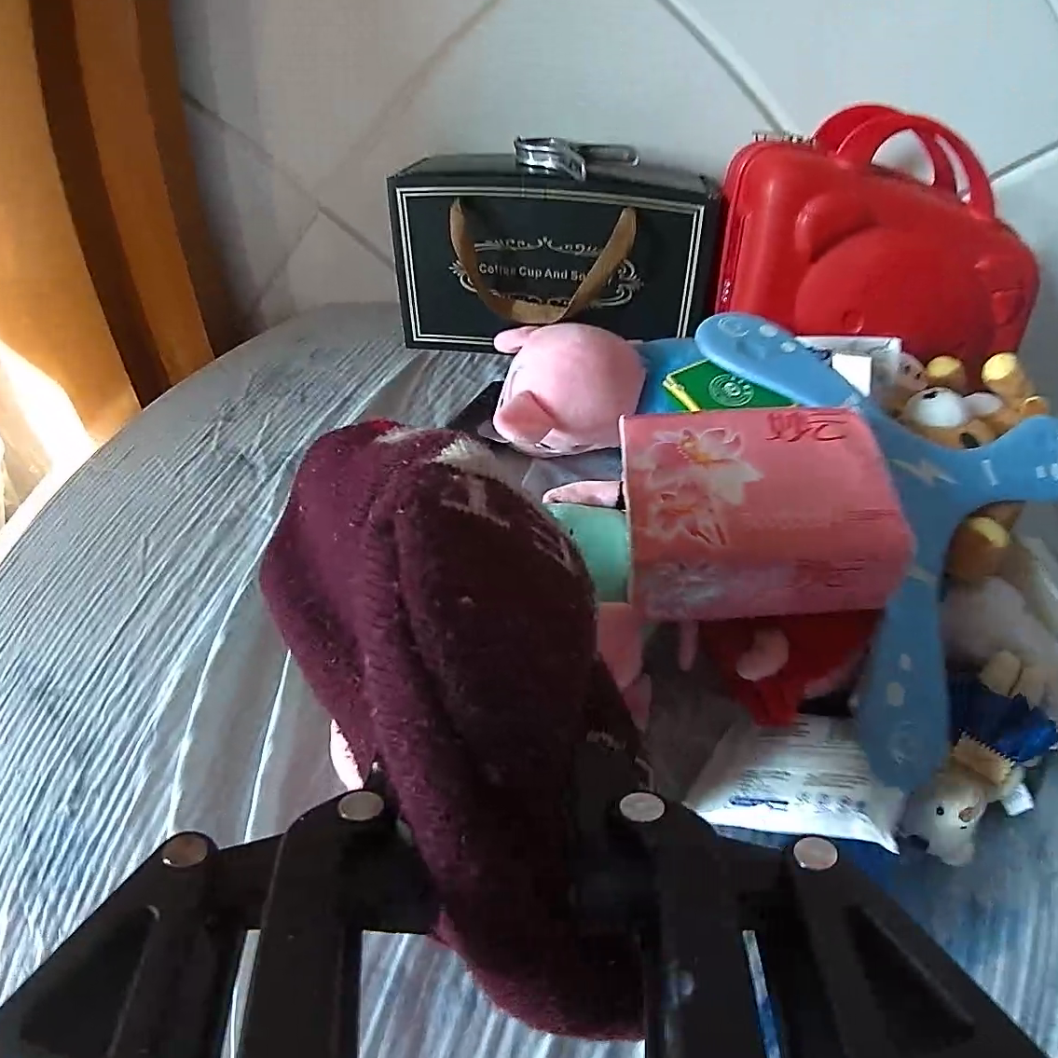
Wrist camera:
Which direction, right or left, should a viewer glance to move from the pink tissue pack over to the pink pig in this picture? left
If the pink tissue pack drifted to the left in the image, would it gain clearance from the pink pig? no
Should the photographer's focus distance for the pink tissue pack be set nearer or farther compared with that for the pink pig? nearer
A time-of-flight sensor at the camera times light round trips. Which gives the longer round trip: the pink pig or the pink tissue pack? the pink pig
